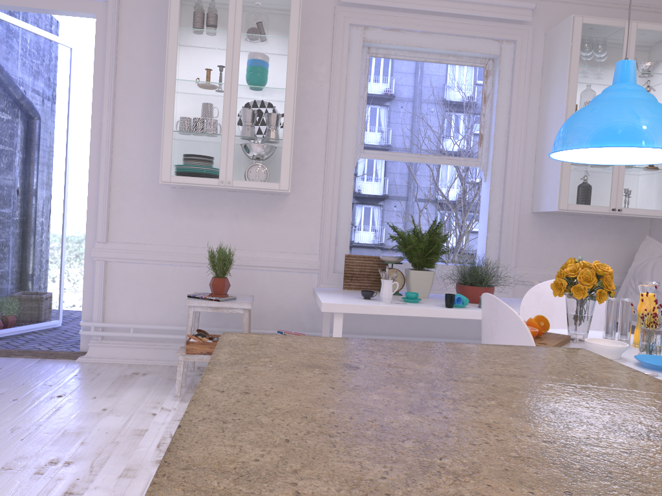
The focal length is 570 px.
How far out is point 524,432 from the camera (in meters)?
0.57

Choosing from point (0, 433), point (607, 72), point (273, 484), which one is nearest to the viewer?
point (273, 484)

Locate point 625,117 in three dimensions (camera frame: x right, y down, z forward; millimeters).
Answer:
(1148, -510, 2235)

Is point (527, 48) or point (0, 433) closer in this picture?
point (0, 433)

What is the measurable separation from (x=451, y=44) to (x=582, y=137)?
2.13 metres

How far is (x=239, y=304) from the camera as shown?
349cm

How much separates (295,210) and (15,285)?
232cm

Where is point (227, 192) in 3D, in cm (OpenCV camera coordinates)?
(-72, -39, 403)

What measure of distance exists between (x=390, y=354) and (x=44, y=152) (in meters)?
4.58

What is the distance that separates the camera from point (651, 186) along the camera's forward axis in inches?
154

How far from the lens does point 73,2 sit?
3920 mm

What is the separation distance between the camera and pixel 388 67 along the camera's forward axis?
425cm

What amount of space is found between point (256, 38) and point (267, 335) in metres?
3.04

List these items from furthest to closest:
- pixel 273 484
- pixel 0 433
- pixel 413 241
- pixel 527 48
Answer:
pixel 527 48 → pixel 413 241 → pixel 0 433 → pixel 273 484

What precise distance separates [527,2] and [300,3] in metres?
1.65

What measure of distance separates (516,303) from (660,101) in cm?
173

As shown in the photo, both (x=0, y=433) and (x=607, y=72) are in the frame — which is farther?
(x=607, y=72)

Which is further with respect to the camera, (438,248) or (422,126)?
(422,126)

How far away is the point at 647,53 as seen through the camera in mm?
3868

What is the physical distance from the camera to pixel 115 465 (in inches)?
92.6

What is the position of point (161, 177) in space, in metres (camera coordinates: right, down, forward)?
(-1.06, -0.44, 3.59)

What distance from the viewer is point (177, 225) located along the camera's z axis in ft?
13.1

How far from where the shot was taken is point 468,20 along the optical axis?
4.12 metres
